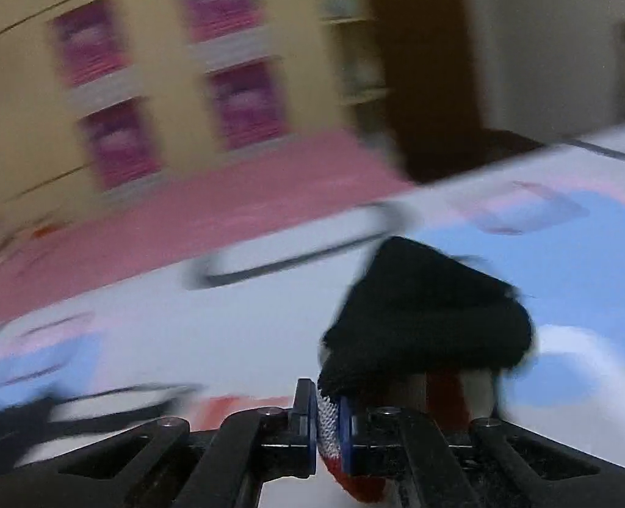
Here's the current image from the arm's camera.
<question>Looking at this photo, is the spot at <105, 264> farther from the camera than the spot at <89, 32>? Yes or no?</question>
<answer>no</answer>
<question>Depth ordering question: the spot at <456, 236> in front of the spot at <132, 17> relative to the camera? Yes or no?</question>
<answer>yes</answer>
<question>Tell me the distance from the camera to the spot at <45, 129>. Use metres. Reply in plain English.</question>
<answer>The camera's distance to the spot at <45, 129> comes out to 2.24 meters.</answer>
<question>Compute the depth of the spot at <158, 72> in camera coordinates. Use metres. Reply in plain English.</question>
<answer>Looking through the camera, the spot at <158, 72> is about 2.27 meters away.</answer>
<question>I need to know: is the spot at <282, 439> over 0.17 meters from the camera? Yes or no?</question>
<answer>no</answer>
